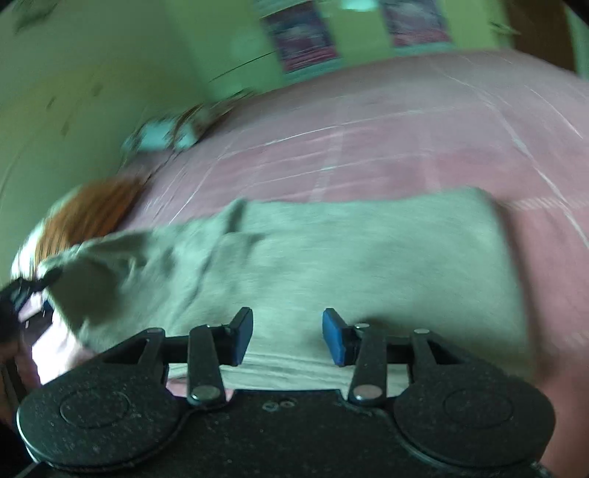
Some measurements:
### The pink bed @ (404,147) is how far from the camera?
About 0.388 meters

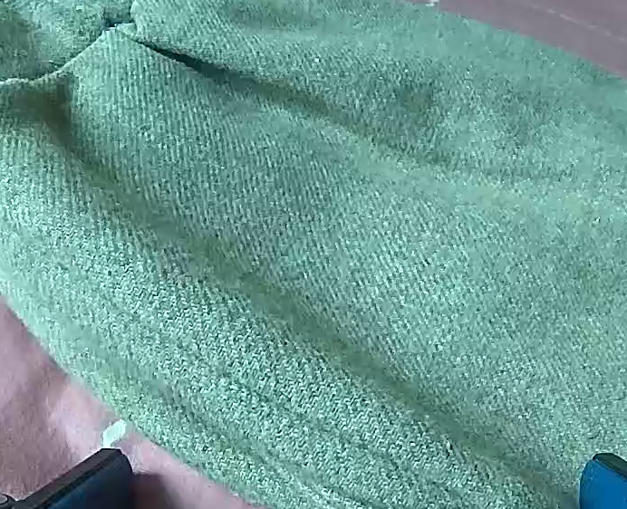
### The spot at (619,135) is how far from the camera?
About 0.253 meters

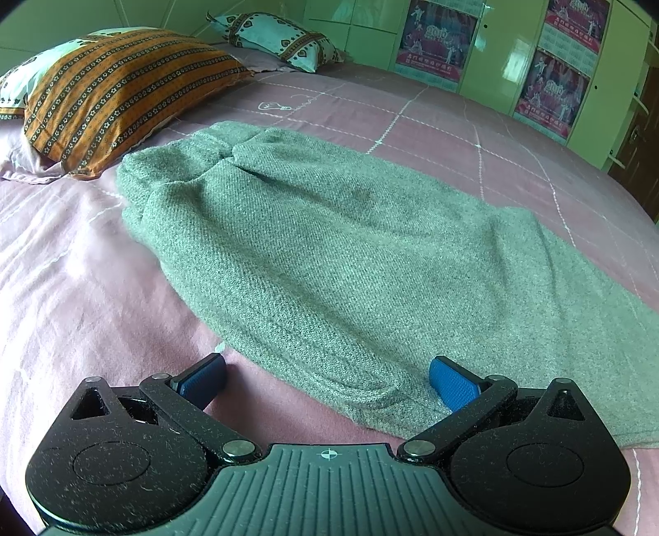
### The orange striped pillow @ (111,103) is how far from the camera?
About 0.253 meters

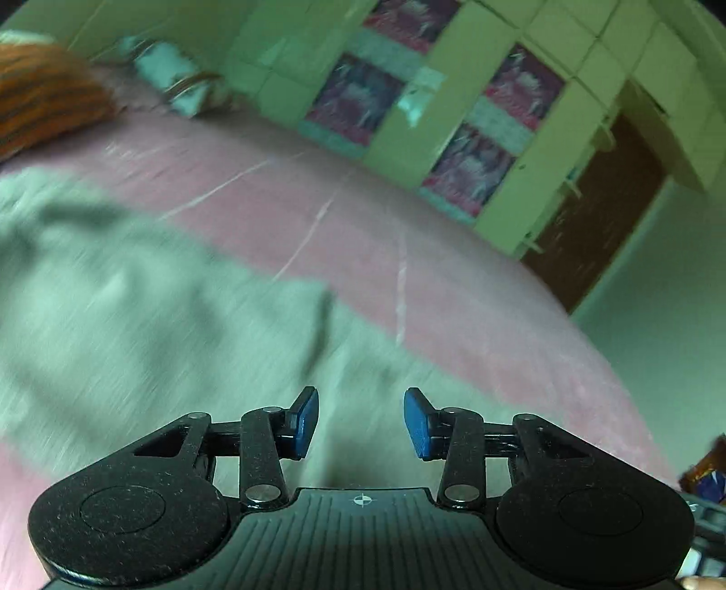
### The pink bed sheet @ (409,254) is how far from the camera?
About 0.514 meters

